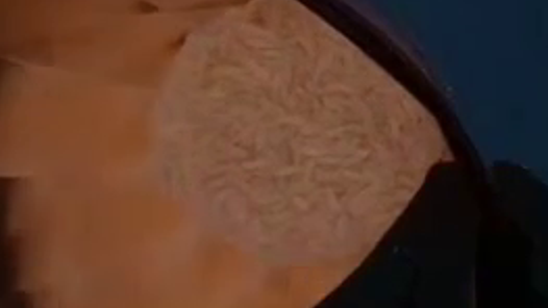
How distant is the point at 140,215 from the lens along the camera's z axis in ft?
0.46

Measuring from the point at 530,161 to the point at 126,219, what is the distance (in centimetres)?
20.7

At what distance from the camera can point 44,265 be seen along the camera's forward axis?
0.14 metres

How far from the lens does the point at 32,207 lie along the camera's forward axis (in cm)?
14.0

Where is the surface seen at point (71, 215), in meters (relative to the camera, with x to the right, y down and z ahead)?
(-0.037, 0.011, 0.141)

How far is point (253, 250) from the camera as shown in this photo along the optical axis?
0.445ft

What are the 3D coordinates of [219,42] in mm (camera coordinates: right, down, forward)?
(-10, -21, 129)

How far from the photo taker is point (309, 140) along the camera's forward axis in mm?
124

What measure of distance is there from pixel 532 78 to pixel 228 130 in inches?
7.89

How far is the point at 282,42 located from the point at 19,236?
0.06 metres

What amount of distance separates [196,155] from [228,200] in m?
0.01

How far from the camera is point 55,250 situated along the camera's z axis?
14.0 centimetres

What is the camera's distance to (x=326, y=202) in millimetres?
125

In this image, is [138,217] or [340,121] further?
[138,217]

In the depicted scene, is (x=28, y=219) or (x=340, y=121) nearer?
(x=340, y=121)

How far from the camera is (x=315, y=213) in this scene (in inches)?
4.99

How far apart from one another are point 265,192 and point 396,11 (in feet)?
0.66

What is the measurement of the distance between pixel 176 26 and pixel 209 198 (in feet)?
0.11

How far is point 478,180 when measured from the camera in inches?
3.75

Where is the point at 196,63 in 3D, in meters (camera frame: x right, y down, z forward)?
(-0.014, -0.017, 0.132)
